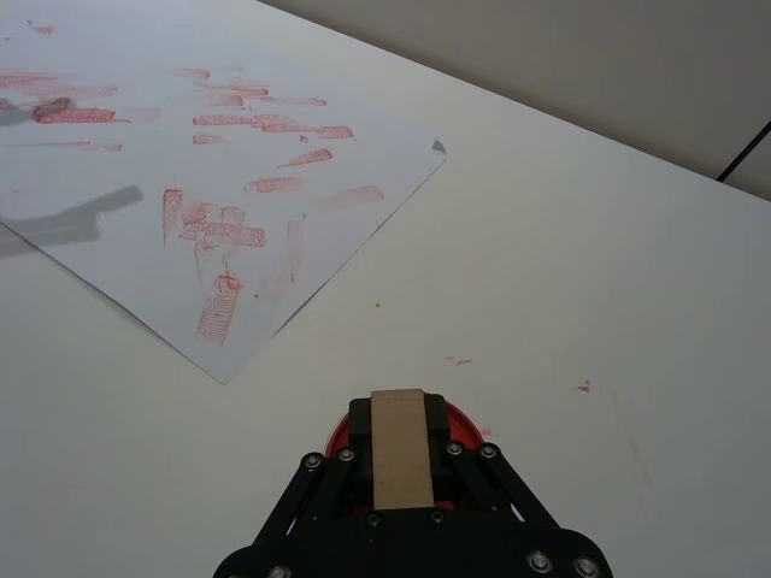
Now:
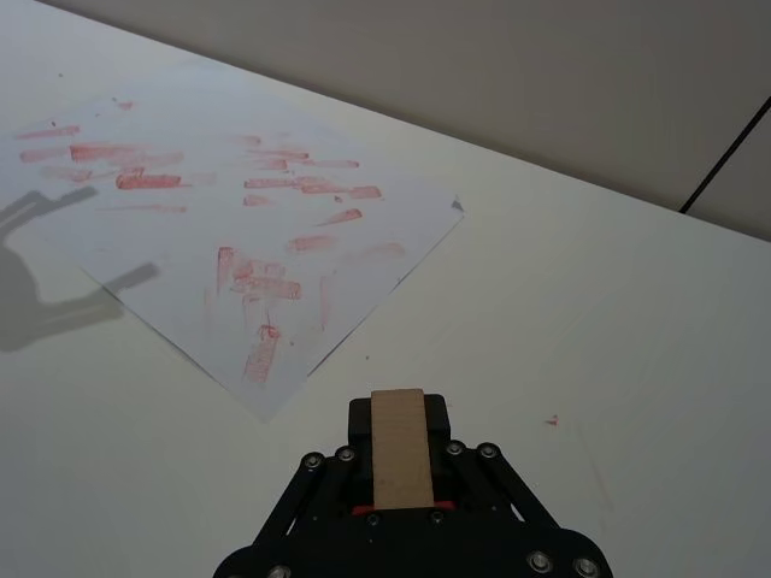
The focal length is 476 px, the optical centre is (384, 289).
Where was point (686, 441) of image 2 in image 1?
[726, 415]
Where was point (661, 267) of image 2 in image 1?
[697, 233]
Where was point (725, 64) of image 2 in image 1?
out of view
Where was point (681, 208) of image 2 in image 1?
[718, 177]
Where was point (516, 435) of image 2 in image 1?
[541, 397]
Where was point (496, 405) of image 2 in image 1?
[520, 363]
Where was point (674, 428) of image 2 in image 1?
[713, 400]
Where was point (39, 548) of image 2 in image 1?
out of view
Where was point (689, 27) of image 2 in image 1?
out of view
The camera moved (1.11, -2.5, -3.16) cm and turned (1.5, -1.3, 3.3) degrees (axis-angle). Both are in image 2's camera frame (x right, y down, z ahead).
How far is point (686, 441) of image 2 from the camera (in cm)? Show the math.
Match in image 1: (726, 415)
Lens distortion: small
With the camera's turn undone = (726, 415) rotated by (-1.5, 1.3, -3.3) degrees = (752, 410)
Shift in x = 752 - 686 = 66 px
Pixels from centre = 752 - 384 = 368 px
Depth = (focal length * move right - pixels from centre * move ahead) / shift = (476 * 1.11 - 368 * (-3.16)) / 66 = (528.36 - (-1162.88)) / 66 = 1691.24 / 66 = 25.6 cm
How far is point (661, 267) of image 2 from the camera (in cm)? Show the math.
Match in image 1: (697, 233)
Lens distortion: small
With the camera's turn undone = (697, 233) rotated by (-1.5, 1.3, -3.3) degrees = (708, 226)
Shift in x = 708 - 661 = 47 px
Pixels from centre = 708 - 384 = 324 px
Depth = (focal length * move right - pixels from centre * move ahead) / shift = (476 * 1.11 - 324 * (-3.16)) / 47 = (528.36 - (-1023.84)) / 47 = 1552.2 / 47 = 33.0 cm
